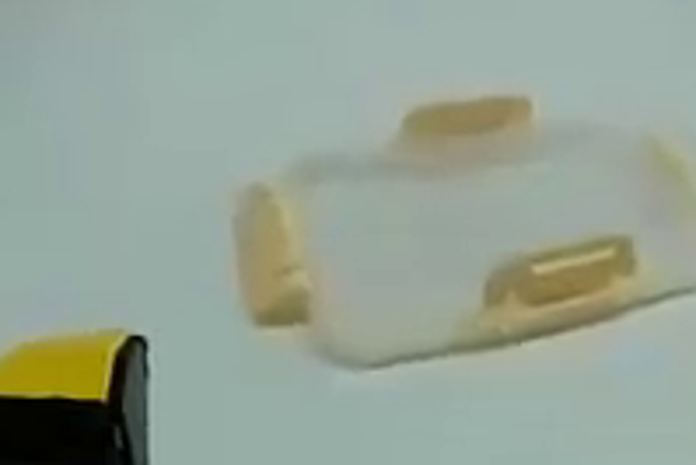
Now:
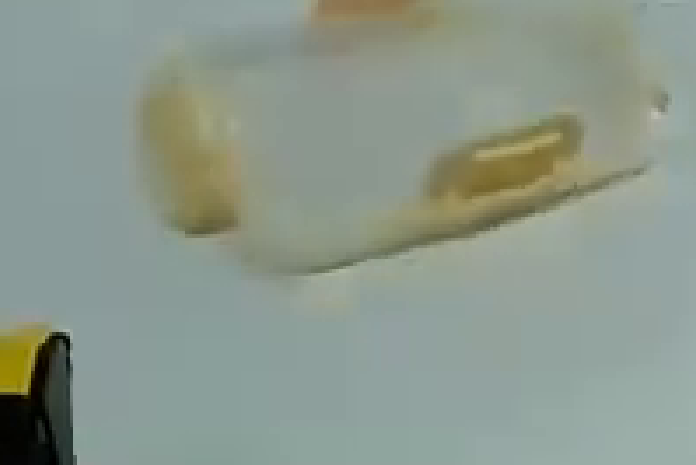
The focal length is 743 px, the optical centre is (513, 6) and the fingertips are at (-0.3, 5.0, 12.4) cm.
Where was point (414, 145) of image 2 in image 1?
[476, 256]
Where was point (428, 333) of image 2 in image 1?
[478, 426]
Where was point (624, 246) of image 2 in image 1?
[676, 356]
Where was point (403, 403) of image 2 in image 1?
out of view
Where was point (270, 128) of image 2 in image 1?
[345, 237]
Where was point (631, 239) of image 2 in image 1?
[687, 350]
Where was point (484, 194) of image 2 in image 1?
[543, 303]
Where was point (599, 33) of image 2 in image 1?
[663, 158]
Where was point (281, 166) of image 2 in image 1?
[354, 271]
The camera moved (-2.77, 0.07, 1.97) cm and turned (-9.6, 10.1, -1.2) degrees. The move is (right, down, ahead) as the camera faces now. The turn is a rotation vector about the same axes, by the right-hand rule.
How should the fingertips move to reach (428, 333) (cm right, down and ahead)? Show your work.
Same point in image 1: (478, 426)
Lens distortion: large, but it has little effect on this depth
With the camera's turn undone = (478, 426) rotated by (9.6, -10.1, 1.2) degrees = (345, 280)
Disparity in x = 345 − 428 = -83 px
Pixels from centre = 345 − 513 = -168 px
Depth = (focal length × move right − pixels from centre × move ahead) / disparity = (743 × (-2.77) − (-168) × 1.97) / (-83) = (-2058.11 − (-330.96)) / (-83) = -1727.15 / (-83) = 20.8 cm
Right of the camera ≈ -2.6 cm
Down from the camera ≈ 9.9 cm
From the fingertips = (right, down, depth) − fingertips = (-2.6, 9.9, 20.8) − (-0.3, 5.0, 12.4) = (-2.3, 4.9, 8.4) cm
Would closing now pinch that exact spot? no
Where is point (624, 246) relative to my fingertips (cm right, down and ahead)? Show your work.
Same point in image 1: (676, 356)
Lens distortion: too large to triangulate
Depth by eye ≈ 24.8 cm
Right of the camera ≈ 3.9 cm
Down from the camera ≈ 8.4 cm
From the fingertips = (right, down, depth) − fingertips = (3.9, 8.4, 24.8) − (-0.3, 5.0, 12.4) = (4.2, 3.4, 12.4) cm
Would closing now pinch that exact spot? no
